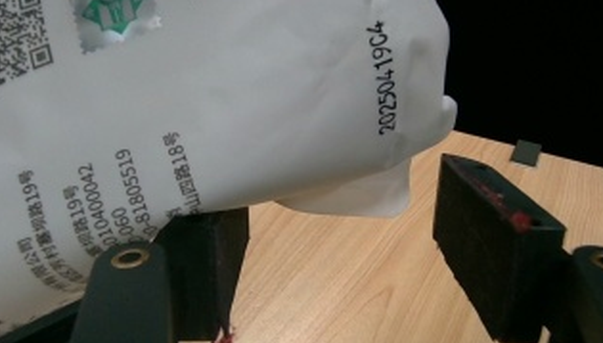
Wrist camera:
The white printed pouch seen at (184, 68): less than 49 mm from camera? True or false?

False.

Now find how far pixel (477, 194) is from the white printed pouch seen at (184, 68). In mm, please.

I get 67 mm.

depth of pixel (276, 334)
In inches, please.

About 8.1 in from the camera.

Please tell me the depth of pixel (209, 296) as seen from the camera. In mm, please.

It's roughly 74 mm from the lens.

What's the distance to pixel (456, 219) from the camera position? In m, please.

0.092 m, roughly.

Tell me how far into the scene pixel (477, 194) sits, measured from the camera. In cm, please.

8.3 cm from the camera.

